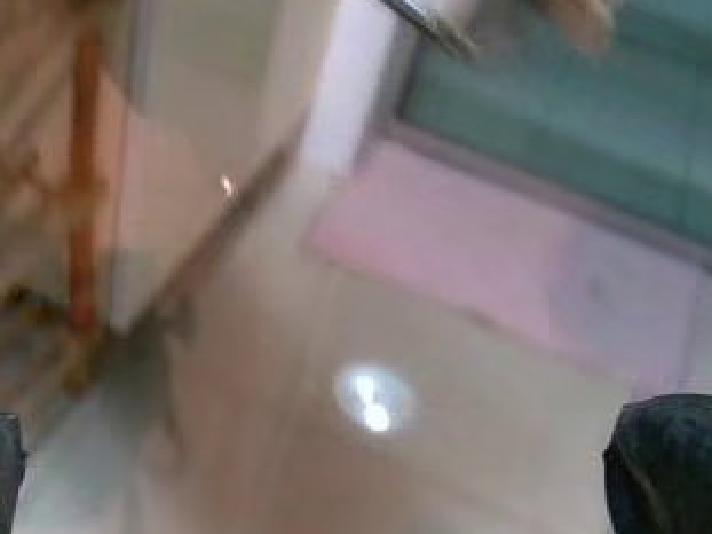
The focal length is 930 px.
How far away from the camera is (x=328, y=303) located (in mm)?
1143

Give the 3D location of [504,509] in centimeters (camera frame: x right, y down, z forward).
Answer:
(15.3, 25.1, 95.9)

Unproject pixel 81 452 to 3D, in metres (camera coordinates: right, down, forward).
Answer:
(-0.273, 0.184, 0.890)

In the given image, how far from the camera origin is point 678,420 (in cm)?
9.0

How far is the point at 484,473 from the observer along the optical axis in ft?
3.25

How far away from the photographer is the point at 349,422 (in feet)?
3.28

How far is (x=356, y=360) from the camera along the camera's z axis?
1.08 metres

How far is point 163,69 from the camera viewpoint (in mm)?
776

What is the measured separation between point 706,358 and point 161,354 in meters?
0.70

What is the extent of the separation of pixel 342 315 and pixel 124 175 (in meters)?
0.40

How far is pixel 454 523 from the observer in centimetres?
93.3

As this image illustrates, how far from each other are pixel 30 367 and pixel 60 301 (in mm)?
69

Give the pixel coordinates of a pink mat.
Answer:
(509, 264)

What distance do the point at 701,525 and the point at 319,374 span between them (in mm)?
967

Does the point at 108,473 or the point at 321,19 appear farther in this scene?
the point at 321,19

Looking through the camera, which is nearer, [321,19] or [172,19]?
[172,19]

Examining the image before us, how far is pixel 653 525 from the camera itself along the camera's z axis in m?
0.09
